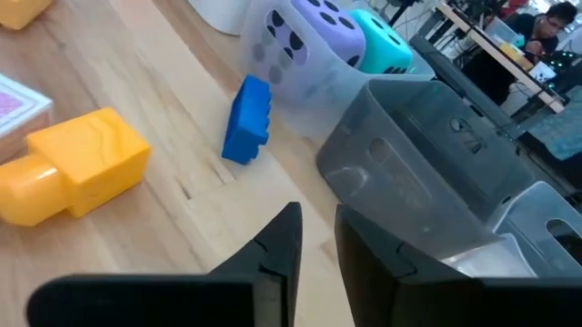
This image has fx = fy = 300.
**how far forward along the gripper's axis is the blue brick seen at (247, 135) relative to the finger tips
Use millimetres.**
96 mm

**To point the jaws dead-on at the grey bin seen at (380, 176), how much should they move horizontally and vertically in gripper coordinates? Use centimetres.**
5.2 cm to the right and 2.6 cm down

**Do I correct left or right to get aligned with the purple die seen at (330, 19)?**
right

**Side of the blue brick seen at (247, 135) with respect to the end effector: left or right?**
left

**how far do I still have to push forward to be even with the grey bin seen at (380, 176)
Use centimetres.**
9.9 cm

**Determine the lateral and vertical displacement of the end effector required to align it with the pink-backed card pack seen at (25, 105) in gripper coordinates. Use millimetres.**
139 mm to the left and 33 mm up

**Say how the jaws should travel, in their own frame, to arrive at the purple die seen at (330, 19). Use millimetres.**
22 mm to the right, 84 mm up and 183 mm forward

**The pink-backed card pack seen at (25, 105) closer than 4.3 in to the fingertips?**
no

